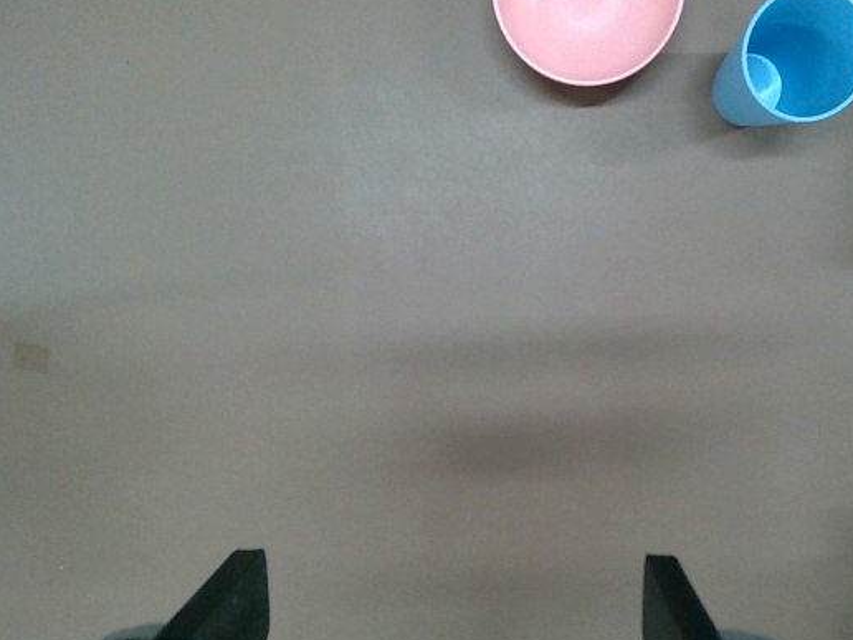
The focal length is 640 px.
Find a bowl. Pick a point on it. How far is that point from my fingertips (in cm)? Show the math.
Where the fingertips would meet: pixel (461, 568), depth ~ 16.4 cm
Bowl: pixel (589, 5), depth ~ 48.5 cm
Forward = object depth - fingertip depth = 48.5 - 16.4 = 32.1 cm
Right of the fingertips ~ 7.6 cm
Down from the fingertips ~ -31.1 cm
Straight-line distance = sqrt(forward**2 + right**2 + down**2) = sqrt(32.1**2 + 7.6**2 + (-31.1)**2) = 45.3 cm
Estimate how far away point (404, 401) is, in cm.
54.7
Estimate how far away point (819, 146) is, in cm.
51.1
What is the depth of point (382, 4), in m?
0.497
